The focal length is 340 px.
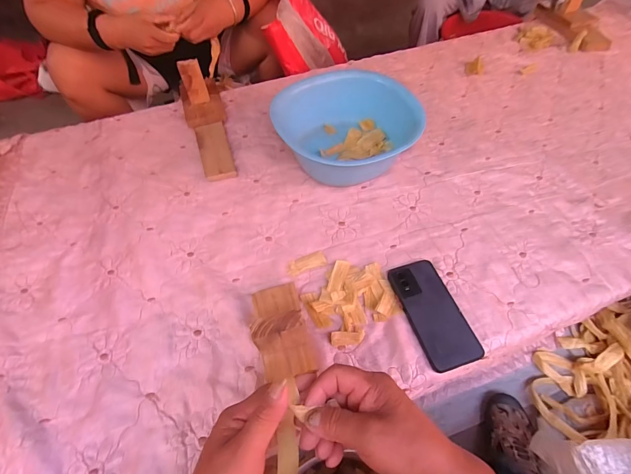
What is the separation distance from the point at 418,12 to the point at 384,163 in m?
0.82

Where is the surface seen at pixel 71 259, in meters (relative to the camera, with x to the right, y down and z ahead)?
(-0.418, 0.039, 0.579)

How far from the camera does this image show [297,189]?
2.156ft

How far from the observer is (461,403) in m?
0.77

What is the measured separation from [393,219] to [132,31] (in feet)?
2.24

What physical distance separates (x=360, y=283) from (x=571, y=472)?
1.574 ft

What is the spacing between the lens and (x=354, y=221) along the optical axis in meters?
0.61

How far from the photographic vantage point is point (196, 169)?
69.5 cm

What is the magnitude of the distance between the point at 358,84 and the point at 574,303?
53.4 cm

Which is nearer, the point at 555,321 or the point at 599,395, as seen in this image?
the point at 555,321

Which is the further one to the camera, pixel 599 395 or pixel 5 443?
pixel 599 395

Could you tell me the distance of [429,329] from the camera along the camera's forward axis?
19.45 inches

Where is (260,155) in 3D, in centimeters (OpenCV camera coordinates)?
(-11.6, -17.2, 71.2)

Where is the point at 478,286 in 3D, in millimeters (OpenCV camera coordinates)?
(257, 79, 534)

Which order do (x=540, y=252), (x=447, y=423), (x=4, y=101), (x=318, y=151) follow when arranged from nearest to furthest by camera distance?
1. (x=540, y=252)
2. (x=318, y=151)
3. (x=447, y=423)
4. (x=4, y=101)

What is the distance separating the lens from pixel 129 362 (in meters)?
0.48

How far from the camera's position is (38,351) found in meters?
0.49

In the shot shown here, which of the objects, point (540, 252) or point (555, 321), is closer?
point (555, 321)

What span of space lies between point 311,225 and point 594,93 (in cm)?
76.1

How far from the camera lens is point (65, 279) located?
557mm

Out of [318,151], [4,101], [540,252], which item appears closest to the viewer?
[540,252]

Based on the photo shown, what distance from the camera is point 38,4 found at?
0.73 metres

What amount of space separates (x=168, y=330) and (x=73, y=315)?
156 millimetres
